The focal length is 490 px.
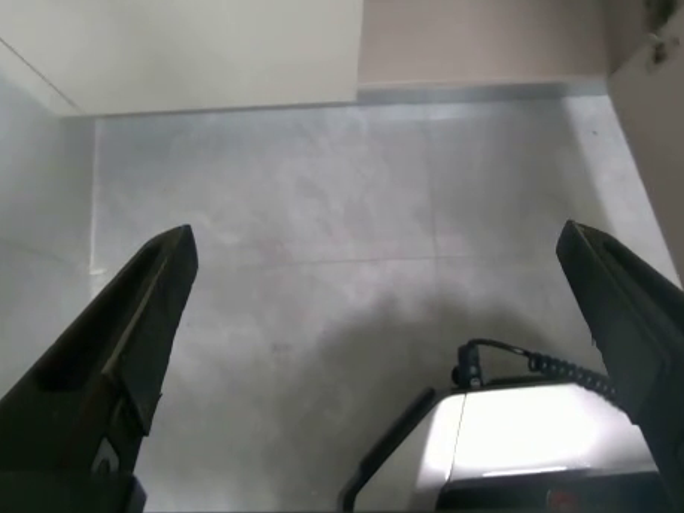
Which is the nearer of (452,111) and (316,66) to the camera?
(316,66)

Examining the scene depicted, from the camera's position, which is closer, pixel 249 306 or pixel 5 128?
pixel 5 128

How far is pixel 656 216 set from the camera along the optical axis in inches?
26.30

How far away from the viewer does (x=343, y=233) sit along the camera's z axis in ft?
2.589

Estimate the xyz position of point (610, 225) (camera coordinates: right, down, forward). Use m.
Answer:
(0.444, -0.050, 0.797)

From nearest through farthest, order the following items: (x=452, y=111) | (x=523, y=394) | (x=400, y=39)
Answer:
(x=523, y=394), (x=400, y=39), (x=452, y=111)

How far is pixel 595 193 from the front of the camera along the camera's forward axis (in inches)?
31.79

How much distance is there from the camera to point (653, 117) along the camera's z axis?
25.12 inches

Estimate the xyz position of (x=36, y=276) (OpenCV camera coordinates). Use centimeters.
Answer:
(-40.6, 2.7, 64.4)

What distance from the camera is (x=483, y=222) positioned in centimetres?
79.6

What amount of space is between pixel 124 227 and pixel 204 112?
229 millimetres

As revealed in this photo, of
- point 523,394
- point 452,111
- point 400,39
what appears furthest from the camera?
point 452,111

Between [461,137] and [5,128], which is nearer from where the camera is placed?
[5,128]

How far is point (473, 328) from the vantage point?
0.768 m

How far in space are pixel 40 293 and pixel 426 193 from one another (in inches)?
23.09

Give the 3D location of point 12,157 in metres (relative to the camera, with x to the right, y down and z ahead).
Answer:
(-0.408, -0.123, 0.601)

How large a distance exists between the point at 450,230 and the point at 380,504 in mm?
438

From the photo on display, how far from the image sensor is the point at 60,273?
2.291 ft

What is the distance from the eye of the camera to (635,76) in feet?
2.150

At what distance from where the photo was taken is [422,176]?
31.73 inches

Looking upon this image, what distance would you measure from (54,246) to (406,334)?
1.747ft

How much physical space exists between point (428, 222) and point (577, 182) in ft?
0.861

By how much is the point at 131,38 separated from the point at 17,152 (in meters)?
0.223
